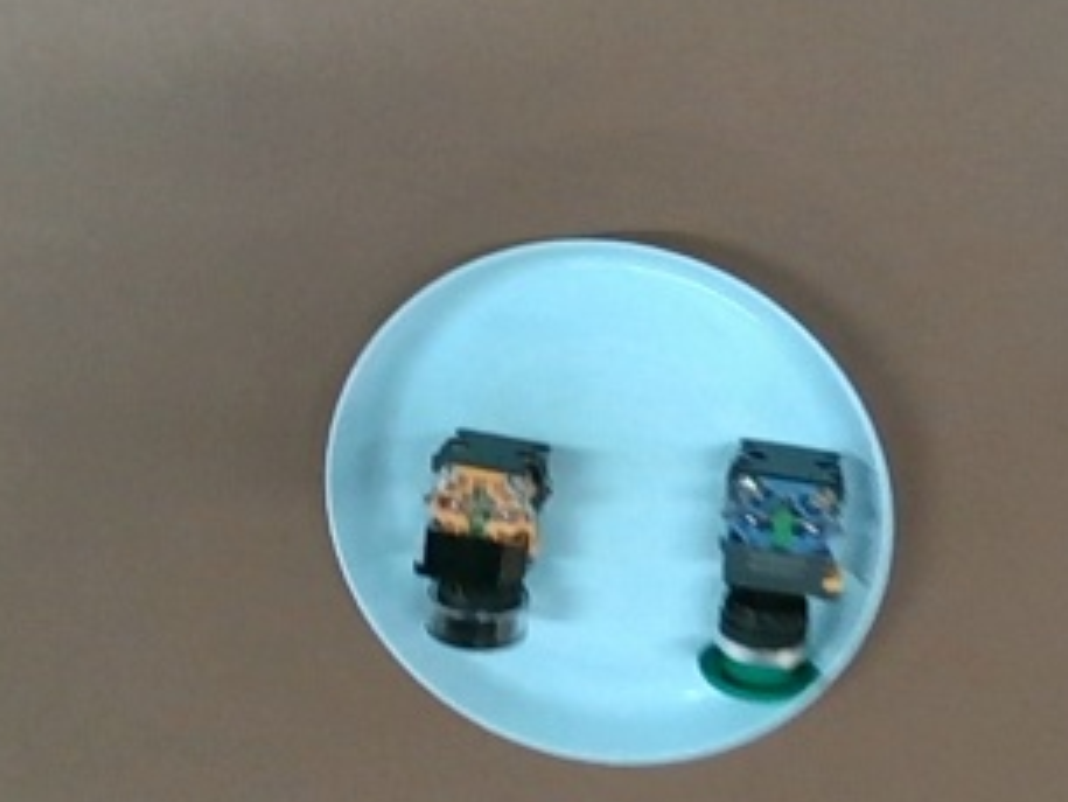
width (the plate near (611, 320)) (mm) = 183
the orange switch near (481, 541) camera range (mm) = 435
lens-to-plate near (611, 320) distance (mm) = 430
